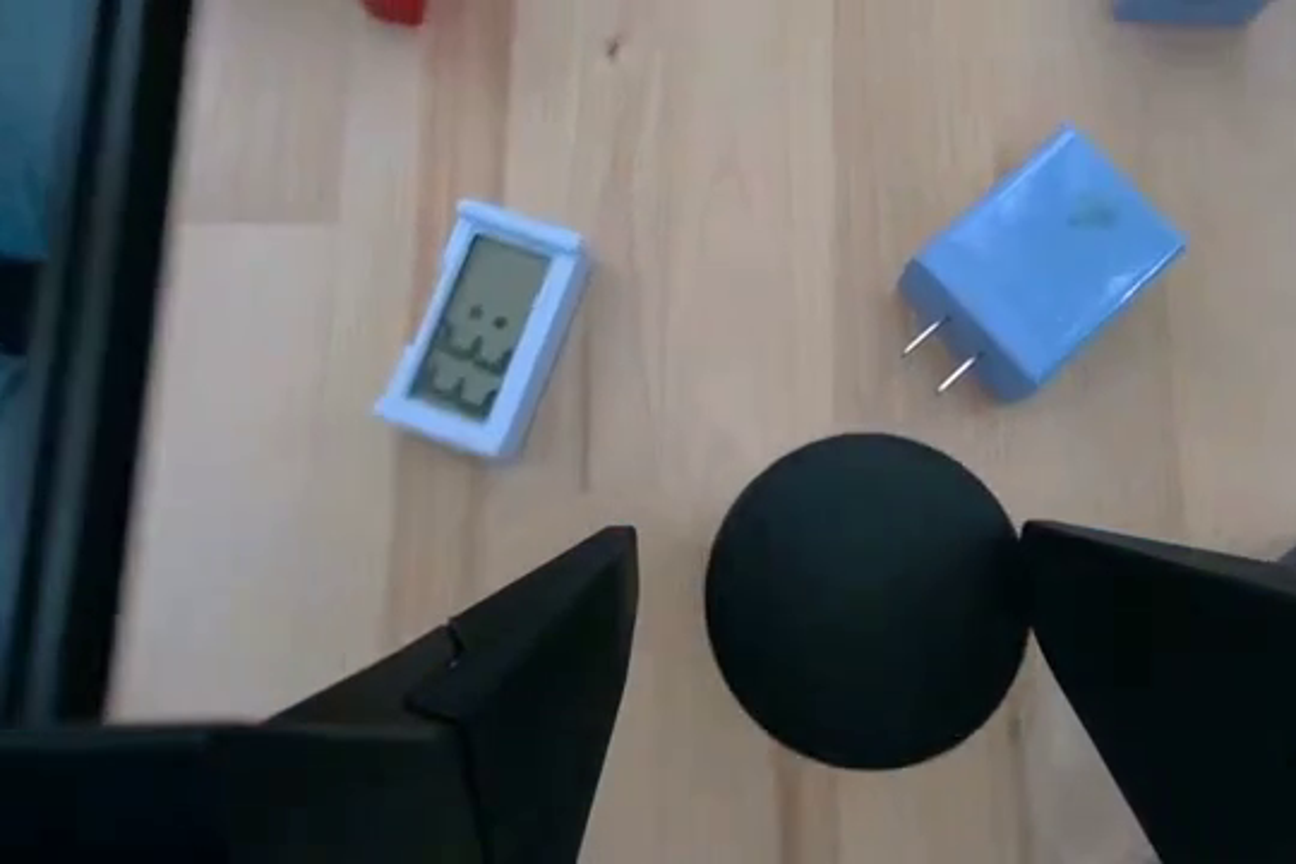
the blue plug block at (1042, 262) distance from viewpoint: 18.9 cm
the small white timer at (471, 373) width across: 3.4 cm
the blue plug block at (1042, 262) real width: 4.2 cm
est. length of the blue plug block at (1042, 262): 5.9 cm
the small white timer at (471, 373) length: 6.0 cm
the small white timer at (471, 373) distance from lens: 19.9 cm
